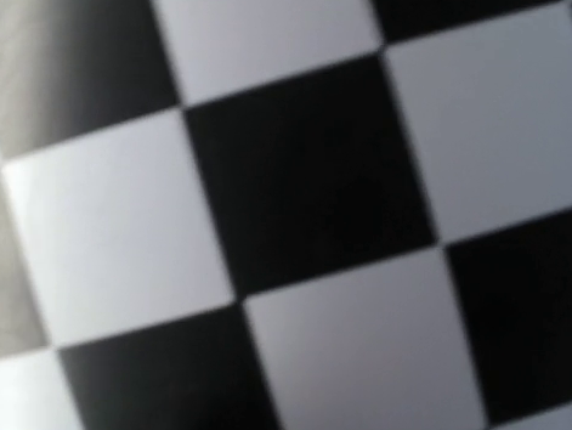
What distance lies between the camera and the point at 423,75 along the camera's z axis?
0.09m

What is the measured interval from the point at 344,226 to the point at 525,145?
0.03m

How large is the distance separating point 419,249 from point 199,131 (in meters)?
0.04

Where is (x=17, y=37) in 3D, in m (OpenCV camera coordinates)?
(-0.044, -0.029, 0.095)

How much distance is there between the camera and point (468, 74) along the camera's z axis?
0.09 meters

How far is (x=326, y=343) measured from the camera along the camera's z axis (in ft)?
0.31

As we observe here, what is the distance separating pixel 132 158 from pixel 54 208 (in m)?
0.02

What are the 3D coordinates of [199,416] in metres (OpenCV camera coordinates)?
(-0.014, 0.032, 0.097)

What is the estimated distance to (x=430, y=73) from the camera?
0.09 meters

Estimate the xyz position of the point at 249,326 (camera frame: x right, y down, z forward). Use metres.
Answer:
(-0.006, 0.017, 0.096)

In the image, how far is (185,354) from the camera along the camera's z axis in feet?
0.32

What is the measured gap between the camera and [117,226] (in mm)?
96

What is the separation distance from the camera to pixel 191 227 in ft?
0.31

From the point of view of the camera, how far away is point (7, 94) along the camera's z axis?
95 mm

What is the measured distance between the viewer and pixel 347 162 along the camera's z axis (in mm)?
93

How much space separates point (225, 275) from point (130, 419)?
0.03m

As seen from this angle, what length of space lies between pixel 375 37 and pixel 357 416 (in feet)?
0.19

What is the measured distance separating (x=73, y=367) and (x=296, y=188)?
47mm
